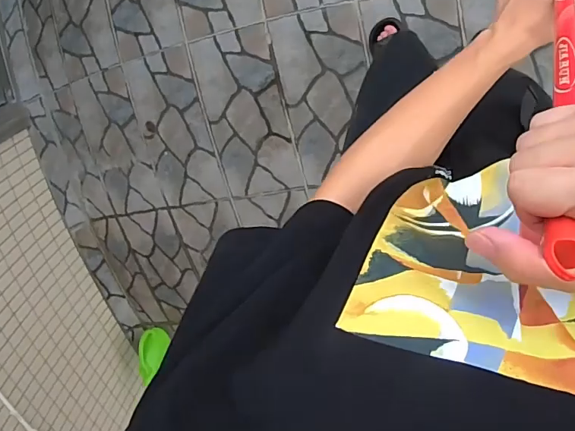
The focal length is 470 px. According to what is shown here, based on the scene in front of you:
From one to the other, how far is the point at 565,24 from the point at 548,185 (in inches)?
8.85

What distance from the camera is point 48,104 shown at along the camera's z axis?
1731 mm

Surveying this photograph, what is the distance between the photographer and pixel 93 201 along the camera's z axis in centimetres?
194.9

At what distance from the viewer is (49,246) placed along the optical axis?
1.813m

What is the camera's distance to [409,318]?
0.228 m

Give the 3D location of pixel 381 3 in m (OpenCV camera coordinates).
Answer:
(0.246, -0.624, 1.261)

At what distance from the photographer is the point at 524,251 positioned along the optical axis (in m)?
0.202

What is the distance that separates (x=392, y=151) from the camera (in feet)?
1.285

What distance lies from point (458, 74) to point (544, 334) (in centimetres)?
25.9

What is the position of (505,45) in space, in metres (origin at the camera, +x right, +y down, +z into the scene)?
(0.202, -0.167, 0.393)

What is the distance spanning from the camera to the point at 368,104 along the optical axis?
0.690m

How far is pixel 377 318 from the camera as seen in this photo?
0.231m

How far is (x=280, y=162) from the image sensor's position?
1.609 meters

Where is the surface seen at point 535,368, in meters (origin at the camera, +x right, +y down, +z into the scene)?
(0.121, 0.080, 0.204)

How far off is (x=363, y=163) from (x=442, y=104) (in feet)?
0.303

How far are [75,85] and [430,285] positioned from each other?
1.773 m
